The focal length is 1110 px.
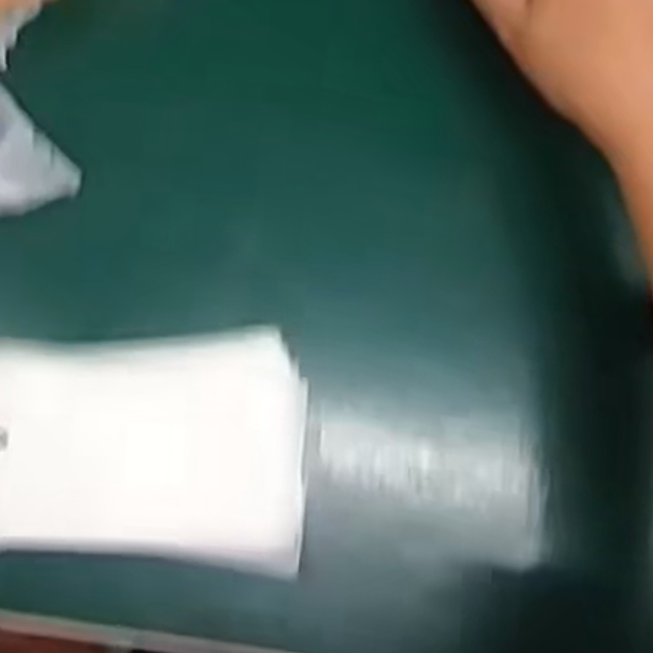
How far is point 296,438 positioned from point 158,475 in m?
0.059

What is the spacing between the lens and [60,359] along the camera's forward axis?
0.445 metres

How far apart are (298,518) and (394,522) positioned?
4.6 centimetres

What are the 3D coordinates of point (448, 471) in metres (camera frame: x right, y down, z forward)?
(0.052, 0.062, 0.486)

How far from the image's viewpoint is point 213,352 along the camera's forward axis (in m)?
0.462

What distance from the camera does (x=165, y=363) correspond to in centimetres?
45.7

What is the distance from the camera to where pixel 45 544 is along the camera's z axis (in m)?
0.442

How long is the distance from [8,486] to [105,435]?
0.142 feet

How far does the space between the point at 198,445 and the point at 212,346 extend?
42 mm

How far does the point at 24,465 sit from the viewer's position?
1.429 feet

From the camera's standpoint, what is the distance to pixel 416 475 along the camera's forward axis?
1.582 feet

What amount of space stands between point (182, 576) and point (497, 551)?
14.1cm

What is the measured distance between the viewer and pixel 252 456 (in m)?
0.457

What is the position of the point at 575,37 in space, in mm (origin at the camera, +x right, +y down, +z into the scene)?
(97, -113, 436)

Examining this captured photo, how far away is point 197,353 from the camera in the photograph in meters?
0.461

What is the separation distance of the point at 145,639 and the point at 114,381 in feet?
0.369

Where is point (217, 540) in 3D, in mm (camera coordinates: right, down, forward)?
(-45, 87, 452)

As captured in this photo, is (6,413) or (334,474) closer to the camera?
(6,413)

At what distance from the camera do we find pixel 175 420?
17.88 inches
